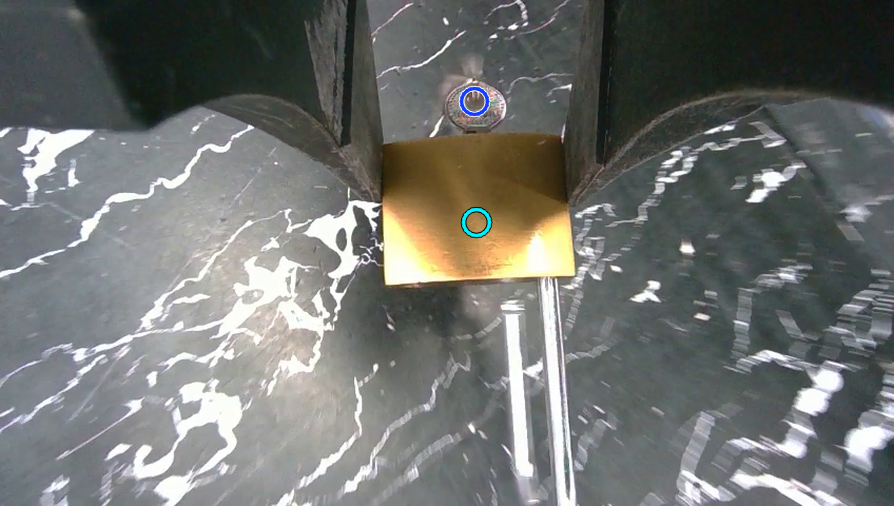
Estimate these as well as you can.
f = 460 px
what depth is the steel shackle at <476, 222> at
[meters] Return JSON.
{"result_m": 0.134}

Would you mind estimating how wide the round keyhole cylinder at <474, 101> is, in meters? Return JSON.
{"result_m": 0.019}

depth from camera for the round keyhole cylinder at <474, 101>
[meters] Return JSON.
{"result_m": 0.146}

